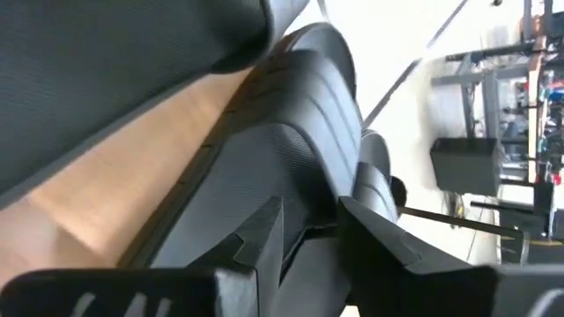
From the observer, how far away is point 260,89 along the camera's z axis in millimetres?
166

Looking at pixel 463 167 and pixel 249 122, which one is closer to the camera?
pixel 249 122

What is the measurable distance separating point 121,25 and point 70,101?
0.114 feet

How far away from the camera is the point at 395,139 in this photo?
8.387 feet

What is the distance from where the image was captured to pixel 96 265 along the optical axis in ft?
0.425

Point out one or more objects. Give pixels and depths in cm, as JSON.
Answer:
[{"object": "shelf board", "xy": [132, 151], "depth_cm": 13.9}, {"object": "ridged strap", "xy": [307, 84], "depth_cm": 16.3}]

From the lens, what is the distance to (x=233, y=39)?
14.4cm

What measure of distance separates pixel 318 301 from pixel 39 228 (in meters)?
0.165

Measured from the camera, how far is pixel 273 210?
0.089m

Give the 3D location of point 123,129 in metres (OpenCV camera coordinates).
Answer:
(-0.078, -0.014, 0.135)

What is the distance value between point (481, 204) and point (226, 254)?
4942mm

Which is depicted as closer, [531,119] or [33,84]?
[33,84]

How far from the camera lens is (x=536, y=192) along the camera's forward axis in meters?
3.268

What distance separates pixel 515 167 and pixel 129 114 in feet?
13.785

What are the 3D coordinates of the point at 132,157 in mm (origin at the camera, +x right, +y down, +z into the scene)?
(-76, -1, 139)

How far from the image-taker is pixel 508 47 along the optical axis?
2772 millimetres

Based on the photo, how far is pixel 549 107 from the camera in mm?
2807

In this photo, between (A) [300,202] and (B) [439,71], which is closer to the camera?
(A) [300,202]
